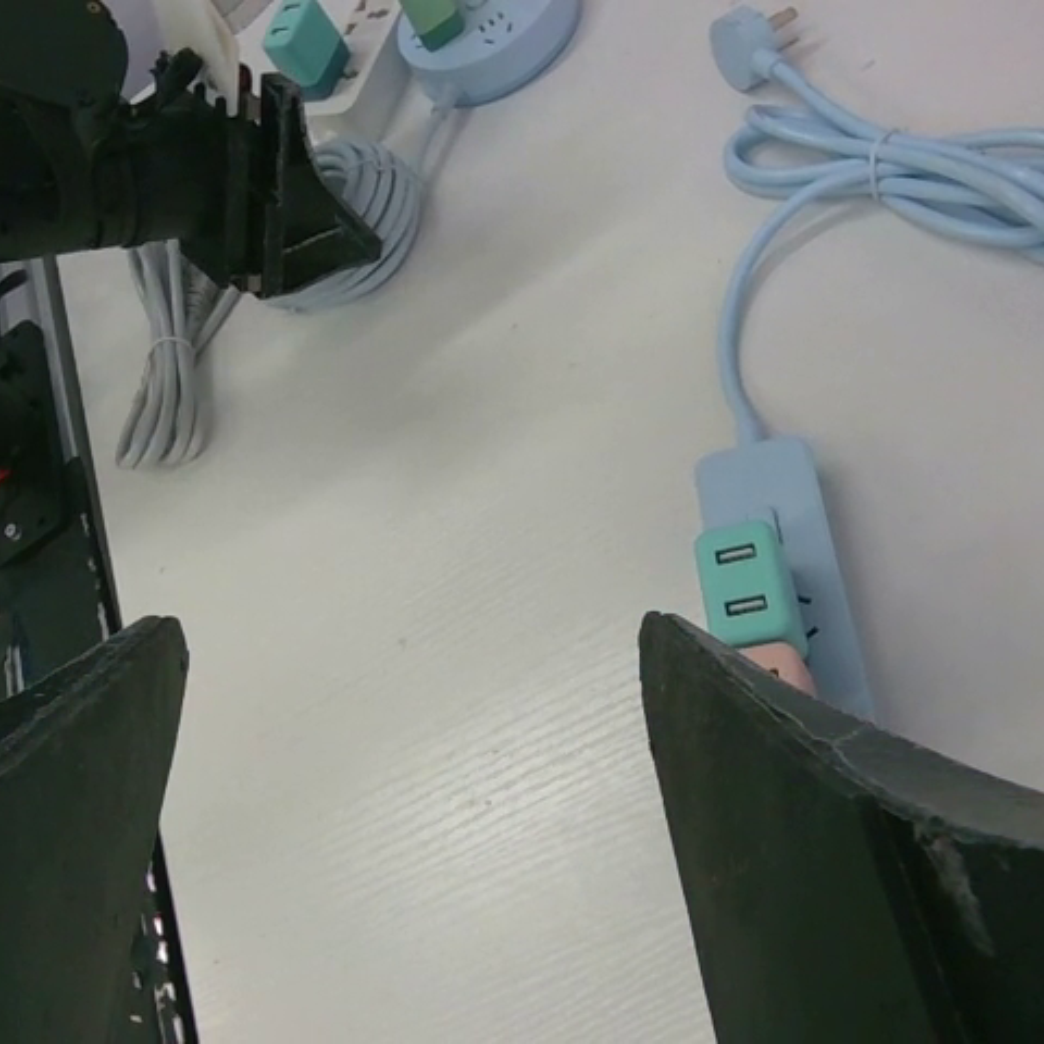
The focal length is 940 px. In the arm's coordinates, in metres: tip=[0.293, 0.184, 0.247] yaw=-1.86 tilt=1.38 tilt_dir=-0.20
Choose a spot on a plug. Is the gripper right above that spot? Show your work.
Plug: pixel (757, 53)
Spot straight below the gripper: (697, 839)
Gap right in the image ≈ 0.083 m
Gap up in the image ≈ 0.346 m
Image right, in the arm's axes = (cos(yaw), sin(yaw)) = (cos(-1.86), sin(-1.86)) = (-0.285, -0.958)
Image up, in the arm's axes = (-sin(yaw), cos(yaw)) = (0.958, -0.285)
Move = gap right × image right + gap up × image up = 0.083 × (-0.285, -0.958) + 0.346 × (0.958, -0.285) = (0.308, -0.178) m
Goal = tip + move = (0.293, 0.184) + (0.308, -0.178) = (0.601, 0.006) m
Distance to move = √(0.308² + (-0.178)²) = 0.356 m
Lined up (within 0.02 m)? 0.356 ≥ 0.02, so no
